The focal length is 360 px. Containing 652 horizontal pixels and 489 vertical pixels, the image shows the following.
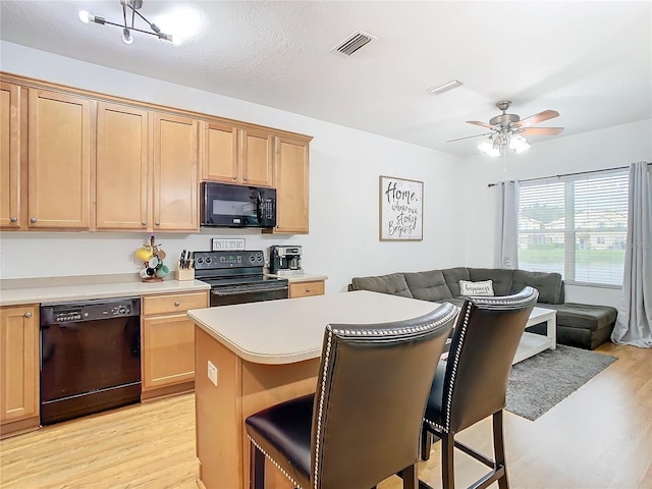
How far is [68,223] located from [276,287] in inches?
64.9

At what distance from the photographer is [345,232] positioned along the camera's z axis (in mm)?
4535

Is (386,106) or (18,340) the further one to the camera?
(386,106)

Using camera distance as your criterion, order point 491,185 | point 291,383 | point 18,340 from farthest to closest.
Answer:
1. point 491,185
2. point 18,340
3. point 291,383

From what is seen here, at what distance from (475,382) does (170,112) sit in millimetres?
2936

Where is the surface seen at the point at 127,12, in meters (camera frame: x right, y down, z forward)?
(-1.22, -1.43, 2.20)

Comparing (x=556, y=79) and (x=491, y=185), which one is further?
(x=491, y=185)

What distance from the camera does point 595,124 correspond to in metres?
4.41

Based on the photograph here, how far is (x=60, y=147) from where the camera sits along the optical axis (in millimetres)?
2533

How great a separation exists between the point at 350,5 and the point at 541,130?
2346mm

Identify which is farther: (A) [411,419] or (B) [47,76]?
(B) [47,76]

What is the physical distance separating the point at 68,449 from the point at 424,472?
2100mm

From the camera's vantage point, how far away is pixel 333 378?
2.98ft

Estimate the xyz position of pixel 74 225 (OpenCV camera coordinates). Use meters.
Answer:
(-1.82, -0.14, 2.58)

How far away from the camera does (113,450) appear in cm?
213

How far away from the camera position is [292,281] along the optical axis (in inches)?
133

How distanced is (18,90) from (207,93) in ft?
4.76

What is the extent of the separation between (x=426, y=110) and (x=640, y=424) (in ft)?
10.6

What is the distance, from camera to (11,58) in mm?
2586

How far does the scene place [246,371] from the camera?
4.43ft

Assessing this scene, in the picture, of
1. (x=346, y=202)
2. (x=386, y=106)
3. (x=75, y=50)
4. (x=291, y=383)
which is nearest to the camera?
(x=291, y=383)

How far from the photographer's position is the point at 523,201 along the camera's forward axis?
5.41 m

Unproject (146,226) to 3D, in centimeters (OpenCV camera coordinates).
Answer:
(-145, -14, 287)
